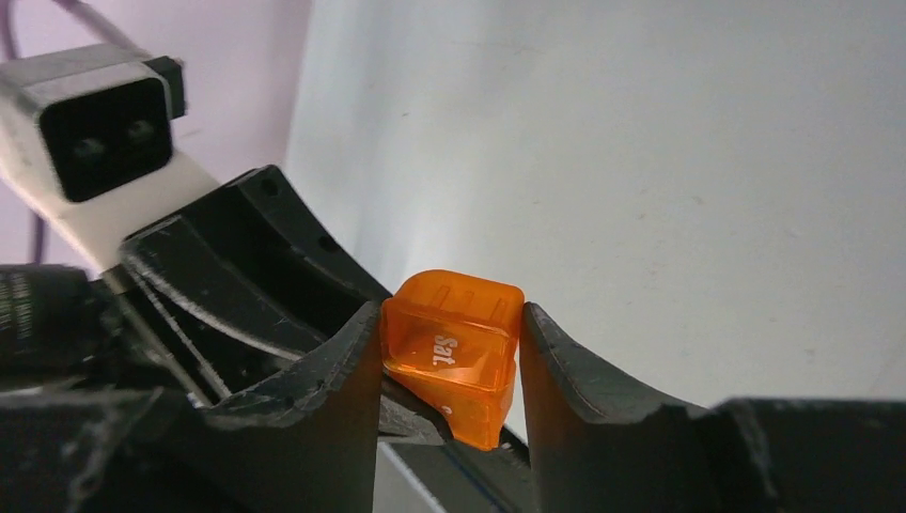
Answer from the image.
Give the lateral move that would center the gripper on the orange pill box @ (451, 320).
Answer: Left: 1mm
